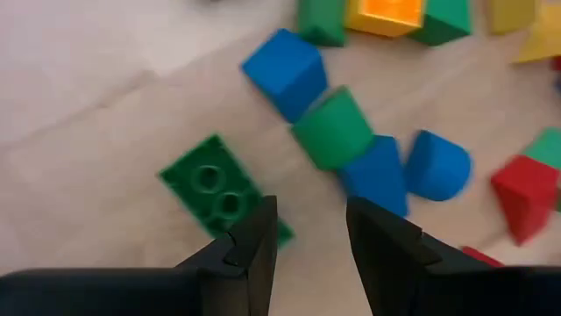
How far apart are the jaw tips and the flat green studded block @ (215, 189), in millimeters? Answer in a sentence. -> The gap between the jaw tips and the flat green studded block @ (215, 189) is about 46 mm.
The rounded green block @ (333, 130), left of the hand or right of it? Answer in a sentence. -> The lateral correction needed for the rounded green block @ (333, 130) is to the right.
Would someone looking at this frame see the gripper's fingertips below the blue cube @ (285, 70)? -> Yes.
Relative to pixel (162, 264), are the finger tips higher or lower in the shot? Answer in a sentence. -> In the shot, the finger tips appear higher than pixel (162, 264).
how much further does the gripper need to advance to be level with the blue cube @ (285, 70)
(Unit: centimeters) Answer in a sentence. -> Counting only the direction the gripper points, the blue cube @ (285, 70) is ahead of the jaw tips by 4.3 cm.
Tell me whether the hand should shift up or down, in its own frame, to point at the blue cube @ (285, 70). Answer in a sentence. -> In the tool frame, pointing straight at the blue cube @ (285, 70) requires the gripper to move up.
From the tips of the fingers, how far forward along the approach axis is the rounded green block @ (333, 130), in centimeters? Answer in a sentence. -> Counting only the direction the gripper points, the rounded green block @ (333, 130) is ahead of the jaw tips by 4.2 cm.
